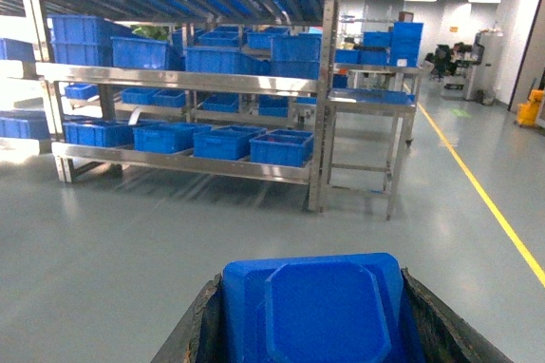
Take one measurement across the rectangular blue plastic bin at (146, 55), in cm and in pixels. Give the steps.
Physical span ≈ 15.8 cm
Edges: (146, 68), (147, 39)
Apparent span = √((147 - 146)² + (68 - 39)²) = 29 px
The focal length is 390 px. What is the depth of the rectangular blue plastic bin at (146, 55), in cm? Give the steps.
Distance = focal length × physical span / apparent span = 390 × 15.8 / 29 = 212.5 cm
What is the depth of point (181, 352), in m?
0.066
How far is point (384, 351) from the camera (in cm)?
7.5
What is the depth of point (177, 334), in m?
0.071
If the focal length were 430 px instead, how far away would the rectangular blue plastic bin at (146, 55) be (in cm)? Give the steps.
Distance = focal length × physical span / apparent span = 430 × 15.8 / 29 = 234.3 cm
